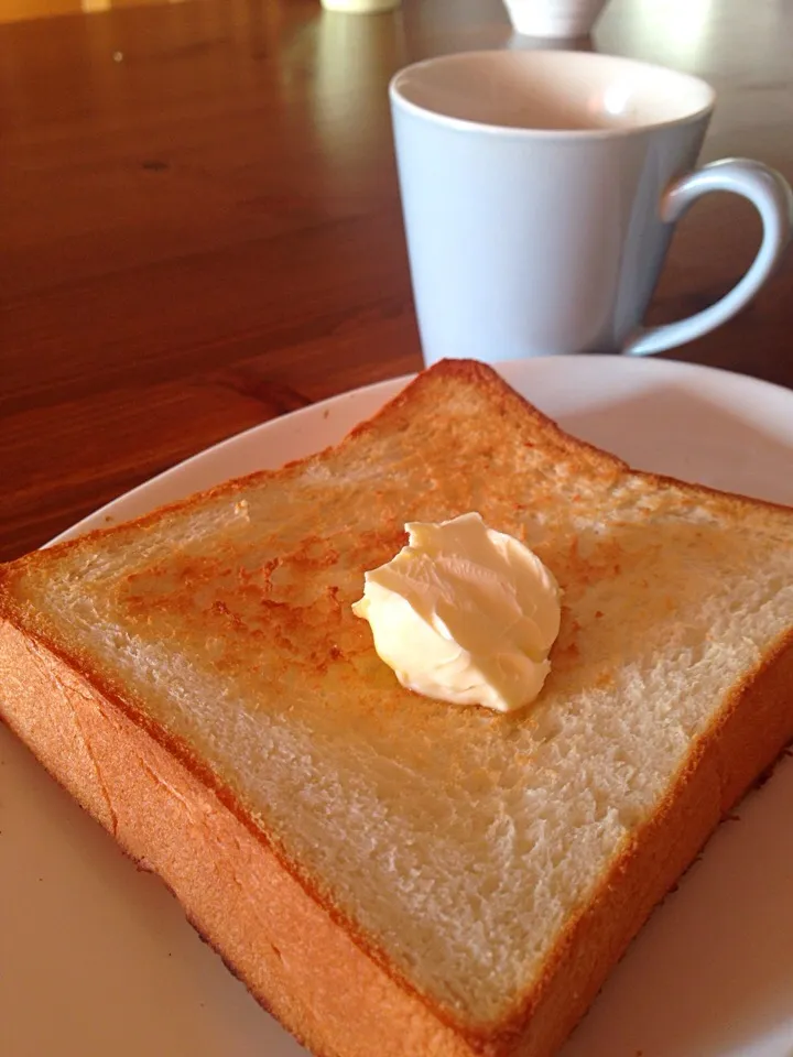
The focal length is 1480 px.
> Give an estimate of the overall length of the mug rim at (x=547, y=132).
Maybe 88 mm.
